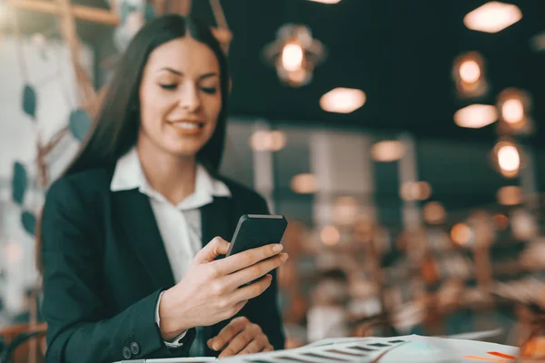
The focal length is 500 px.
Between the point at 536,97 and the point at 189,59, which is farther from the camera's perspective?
the point at 536,97

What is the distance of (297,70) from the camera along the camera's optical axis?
3393 mm

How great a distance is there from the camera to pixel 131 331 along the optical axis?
2.76ft

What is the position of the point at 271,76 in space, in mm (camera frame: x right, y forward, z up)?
(-17, 6430, 1347)

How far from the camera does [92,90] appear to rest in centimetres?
171

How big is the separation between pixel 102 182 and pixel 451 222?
5.05 metres

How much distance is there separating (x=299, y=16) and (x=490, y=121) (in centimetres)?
521

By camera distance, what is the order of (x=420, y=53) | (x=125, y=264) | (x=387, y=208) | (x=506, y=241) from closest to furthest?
(x=125, y=264) < (x=420, y=53) < (x=506, y=241) < (x=387, y=208)

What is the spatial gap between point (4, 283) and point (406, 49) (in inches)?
186

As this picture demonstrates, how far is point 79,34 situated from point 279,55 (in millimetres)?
1367

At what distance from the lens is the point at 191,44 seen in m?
1.19

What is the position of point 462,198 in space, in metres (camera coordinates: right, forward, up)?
(4.61, 12.13, -0.41)

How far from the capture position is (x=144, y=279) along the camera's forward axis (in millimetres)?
1060

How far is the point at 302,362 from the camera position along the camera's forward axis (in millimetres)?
629

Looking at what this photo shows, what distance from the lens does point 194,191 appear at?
4.14 ft

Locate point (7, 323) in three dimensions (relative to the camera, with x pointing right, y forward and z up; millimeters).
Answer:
(-2022, 3824, -1085)

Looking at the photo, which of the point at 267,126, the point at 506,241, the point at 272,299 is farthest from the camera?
the point at 267,126

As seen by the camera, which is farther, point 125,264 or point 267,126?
point 267,126

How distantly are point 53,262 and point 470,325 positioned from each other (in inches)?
300

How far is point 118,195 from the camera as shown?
1.15m

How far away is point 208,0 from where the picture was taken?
427 cm

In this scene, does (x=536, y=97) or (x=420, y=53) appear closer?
(x=420, y=53)

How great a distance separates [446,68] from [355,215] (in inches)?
151
